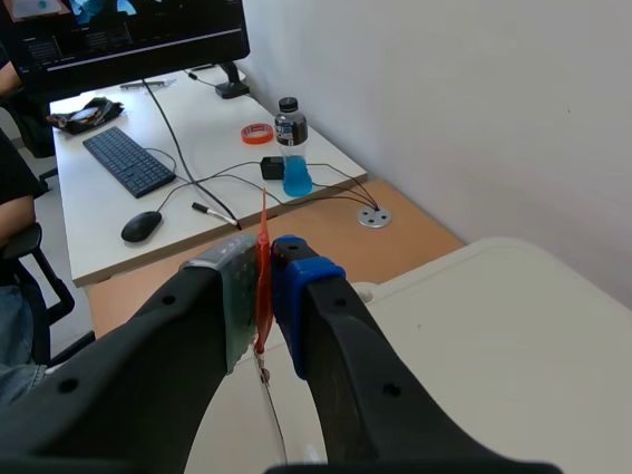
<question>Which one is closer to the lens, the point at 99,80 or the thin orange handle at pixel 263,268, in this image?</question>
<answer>thin orange handle at pixel 263,268</answer>
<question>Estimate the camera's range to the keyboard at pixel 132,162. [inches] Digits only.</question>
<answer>46</answer>
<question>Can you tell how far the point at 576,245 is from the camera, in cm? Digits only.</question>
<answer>65</answer>
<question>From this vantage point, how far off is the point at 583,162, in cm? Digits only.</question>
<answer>59</answer>
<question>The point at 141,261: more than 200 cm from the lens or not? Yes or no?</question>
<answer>No.</answer>
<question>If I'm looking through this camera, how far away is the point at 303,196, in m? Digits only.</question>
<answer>1.03</answer>
